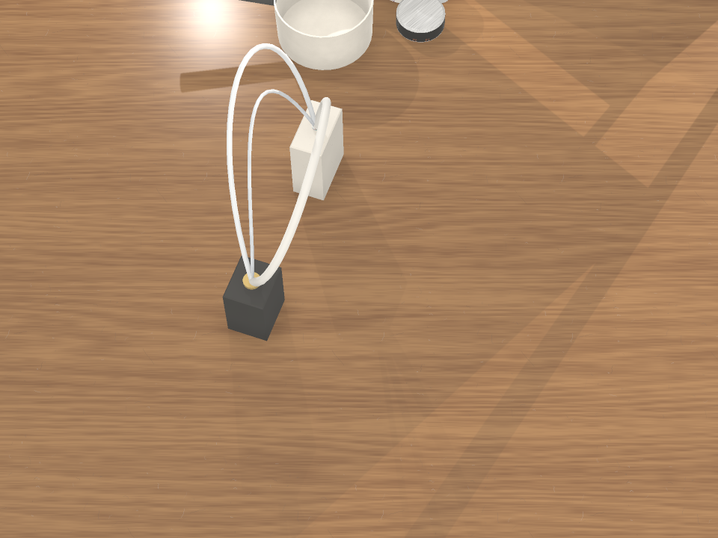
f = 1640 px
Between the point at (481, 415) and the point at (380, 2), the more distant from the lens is the point at (380, 2).
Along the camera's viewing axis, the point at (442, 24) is 2.84m out.
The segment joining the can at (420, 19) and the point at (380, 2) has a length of 0.10m.
